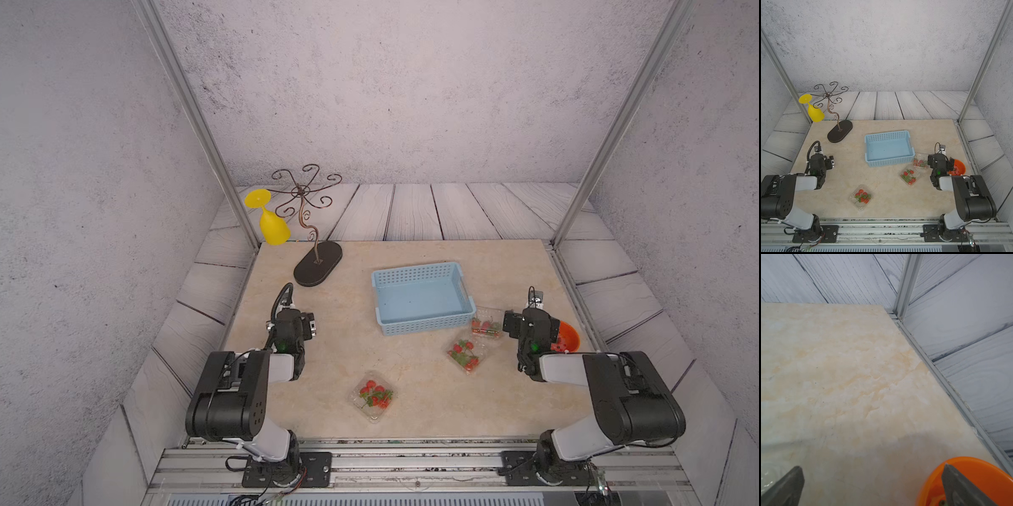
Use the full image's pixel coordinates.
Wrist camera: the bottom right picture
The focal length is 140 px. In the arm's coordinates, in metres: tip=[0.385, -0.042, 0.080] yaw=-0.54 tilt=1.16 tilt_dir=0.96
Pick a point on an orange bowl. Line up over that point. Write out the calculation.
Orange bowl: at (980, 483)
Going straight down, the gripper lands at: (864, 480)
Error right in the picture: about 0.101 m
Error up in the picture: about -0.003 m
Picture right, in the arm's axes = (cos(yaw), sin(yaw)) = (cos(-0.54), sin(-0.54)) = (0.858, -0.514)
Picture up, in the arm's axes = (-sin(yaw), cos(yaw)) = (0.514, 0.858)
Move = error right * picture right + error up * picture up = 0.101 * (0.858, -0.514) + (-0.003) * (0.514, 0.858) = (0.085, -0.054) m
Target = tip + move = (0.385, -0.042) + (0.085, -0.054) = (0.470, -0.096) m
Length of the move = sqrt(0.085^2 + (-0.054)^2) = 0.101 m
Lined up before moving (within 0.02 m)? 0.101 >= 0.02, so no
